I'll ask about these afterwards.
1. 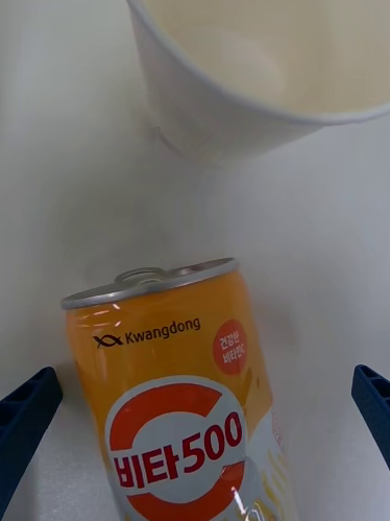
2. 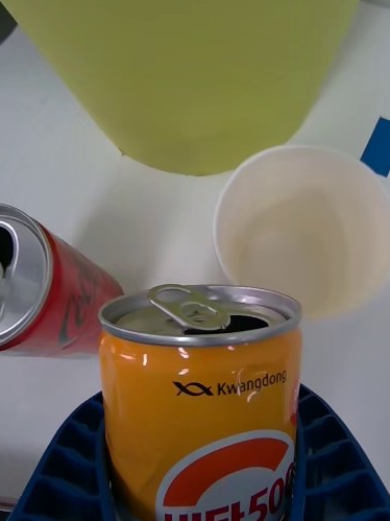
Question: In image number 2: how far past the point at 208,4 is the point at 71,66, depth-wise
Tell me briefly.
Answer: The gap is 4.3 centimeters.

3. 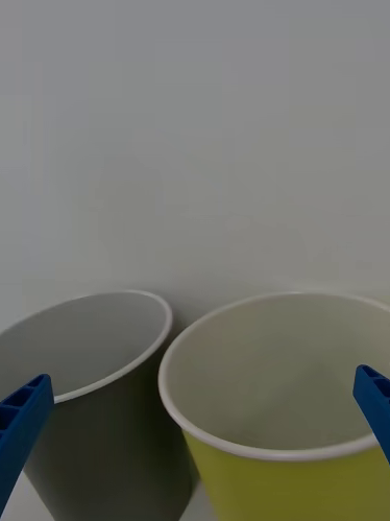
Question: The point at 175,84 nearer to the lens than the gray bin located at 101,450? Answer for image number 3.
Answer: Nope.

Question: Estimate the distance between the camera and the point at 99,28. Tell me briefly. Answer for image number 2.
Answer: I'd estimate 14.2 centimeters.

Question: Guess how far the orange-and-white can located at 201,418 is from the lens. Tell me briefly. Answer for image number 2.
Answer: It's roughly 8.6 centimeters from the lens.

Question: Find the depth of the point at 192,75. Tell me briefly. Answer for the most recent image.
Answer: Around 39.9 centimeters.

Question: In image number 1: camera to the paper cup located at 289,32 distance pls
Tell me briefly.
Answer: It's roughly 13.6 centimeters from the lens.

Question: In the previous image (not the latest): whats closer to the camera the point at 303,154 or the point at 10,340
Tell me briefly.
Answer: I'd say the point at 10,340.

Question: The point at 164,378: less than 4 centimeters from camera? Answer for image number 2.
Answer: Nope.

